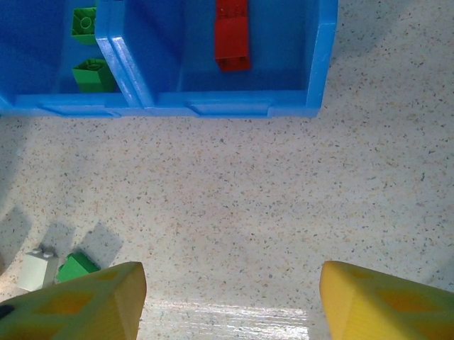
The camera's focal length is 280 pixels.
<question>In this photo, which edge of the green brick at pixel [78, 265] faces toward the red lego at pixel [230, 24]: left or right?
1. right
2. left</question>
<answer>1</answer>
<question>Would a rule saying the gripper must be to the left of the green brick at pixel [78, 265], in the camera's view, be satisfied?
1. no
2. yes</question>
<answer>1</answer>
